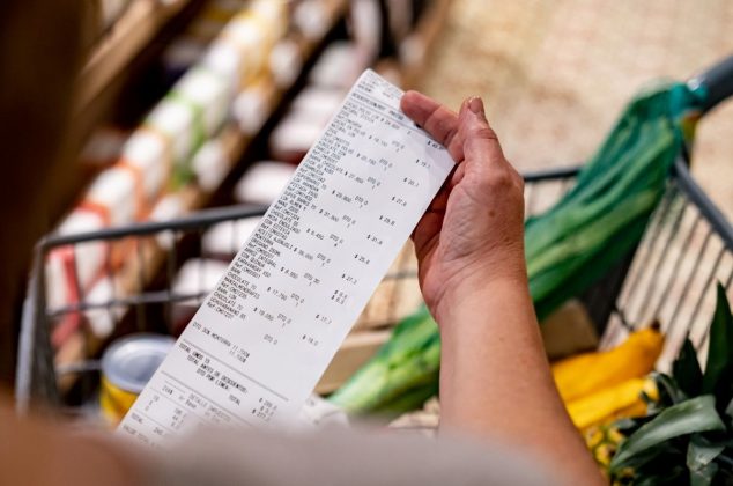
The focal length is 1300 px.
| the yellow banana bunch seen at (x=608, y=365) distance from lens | 1.57 m |
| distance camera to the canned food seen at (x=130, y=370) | 1.51 m |
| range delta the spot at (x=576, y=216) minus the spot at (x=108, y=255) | -0.26 m |
